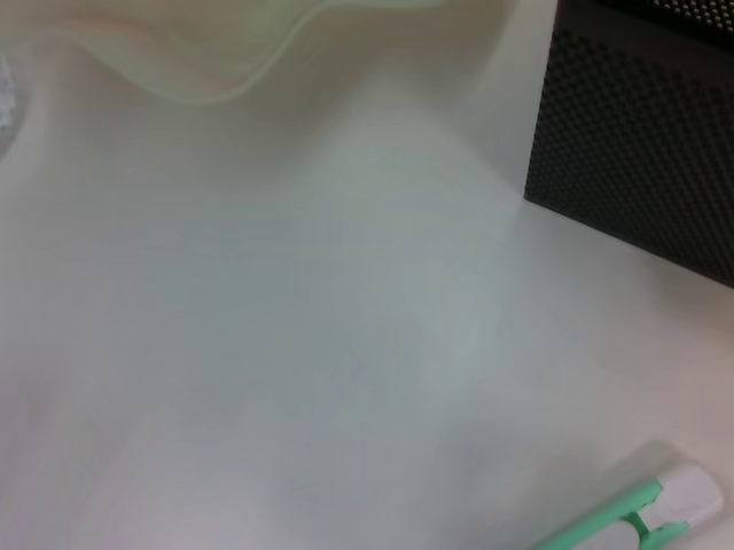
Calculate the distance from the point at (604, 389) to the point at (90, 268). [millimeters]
Around 171 mm

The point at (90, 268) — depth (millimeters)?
Around 238 mm

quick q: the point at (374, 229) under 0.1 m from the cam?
No

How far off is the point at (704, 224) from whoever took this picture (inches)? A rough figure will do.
Around 7 in

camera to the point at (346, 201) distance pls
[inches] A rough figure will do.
Around 9 in

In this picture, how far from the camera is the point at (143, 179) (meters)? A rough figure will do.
Around 0.24 m

